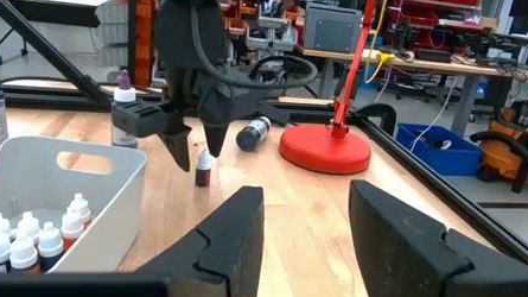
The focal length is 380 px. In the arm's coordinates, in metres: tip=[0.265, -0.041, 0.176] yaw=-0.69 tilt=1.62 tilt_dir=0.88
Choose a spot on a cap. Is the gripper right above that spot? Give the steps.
Cap: pixel (50, 239)
Spot straight below the gripper: below the image
Offset right in the image: about -0.164 m
Offset up in the image: about 0.154 m
Image right, in the arm's axes = (cos(yaw), sin(yaw)) = (cos(-0.69), sin(-0.69)) = (0.771, -0.637)
Image up, in the arm's axes = (-sin(yaw), cos(yaw)) = (0.637, 0.771)
Move = offset right * image right + offset up * image up = -0.164 * (0.771, -0.637) + 0.154 * (0.637, 0.771) = (-0.028, 0.223) m
Target = tip + move = (0.265, -0.041) + (-0.028, 0.223) = (0.237, 0.182) m
Distance to move = sqrt((-0.028)^2 + 0.223^2) = 0.225 m
Lined up (within 0.02 m)? 0.225 >= 0.02, so no
